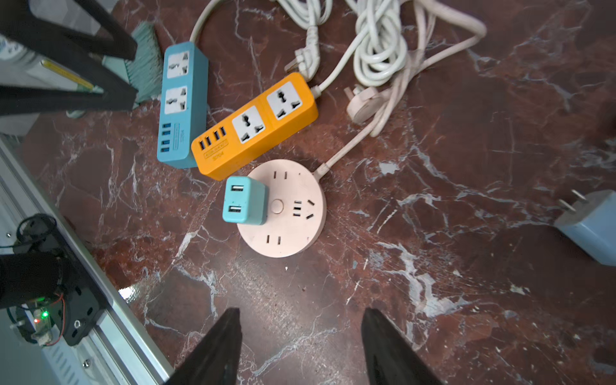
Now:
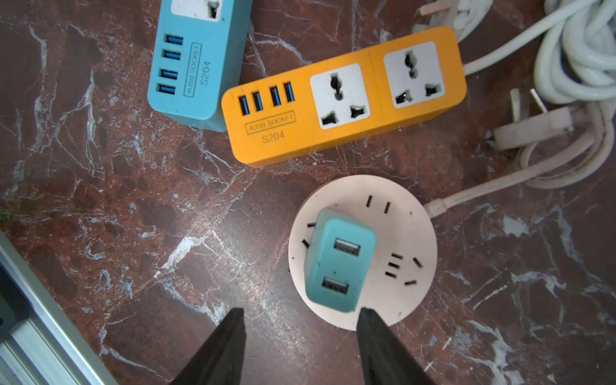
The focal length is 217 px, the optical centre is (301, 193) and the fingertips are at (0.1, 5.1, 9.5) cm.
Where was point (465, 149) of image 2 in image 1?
[340, 130]
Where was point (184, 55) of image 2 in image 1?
[172, 131]
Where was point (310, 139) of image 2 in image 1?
[237, 150]
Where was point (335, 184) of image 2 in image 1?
[254, 171]
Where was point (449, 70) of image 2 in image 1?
[301, 91]
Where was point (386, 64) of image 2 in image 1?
[268, 100]
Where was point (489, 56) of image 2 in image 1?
[329, 76]
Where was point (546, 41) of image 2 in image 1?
[354, 57]
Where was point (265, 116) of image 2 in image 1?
[212, 147]
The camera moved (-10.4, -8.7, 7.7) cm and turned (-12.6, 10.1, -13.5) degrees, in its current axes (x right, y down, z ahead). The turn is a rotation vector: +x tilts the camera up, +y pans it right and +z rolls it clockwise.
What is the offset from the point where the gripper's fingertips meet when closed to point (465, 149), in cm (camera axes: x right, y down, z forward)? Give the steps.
Same point in image 1: (340, 130)
Lens distortion: small
Corrected for the turn = (340, 130) rotated by (12.6, -10.1, 13.5) degrees = (324, 84)
Parallax in x = 324 - 465 = -141 px
Pixels from centre = 324 - 301 = 23 px
Depth = (focal length * move right - pixels from centre * move ahead) / parallax = (217 * (-10.4) - 23 * 7.7) / (-141) = (-2256.8 - 177.1) / (-141) = -2433.9 / (-141) = 17.3 cm
Right of the camera ~ 13.1 cm
Down from the camera ~ -3.3 cm
From the fingertips = (right, down, depth) - fingertips = (13.1, -3.3, 17.3) - (0.1, 5.1, 9.5) = (13.0, -8.4, 7.8) cm
Between the fingers? no
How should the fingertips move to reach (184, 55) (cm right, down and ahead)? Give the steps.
Same point in image 1: (172, 131)
Lens distortion: small
Corrected for the turn = (172, 131) rotated by (12.6, -10.1, 13.5) degrees = (123, 19)
Parallax in x = 123 - 184 = -61 px
Pixels from centre = 123 - 301 = -178 px
Depth = (focal length * move right - pixels from centre * move ahead) / parallax = (217 * (-10.4) - (-178) * 7.7) / (-61) = (-2256.8 - (-1370.6)) / (-61) = -886.2 / (-61) = 14.5 cm
Right of the camera ~ -7.8 cm
Down from the camera ~ -8.6 cm
From the fingertips = (right, down, depth) - fingertips = (-7.8, -8.6, 14.5) - (0.1, 5.1, 9.5) = (-7.9, -13.7, 5.0) cm
Between the fingers? no
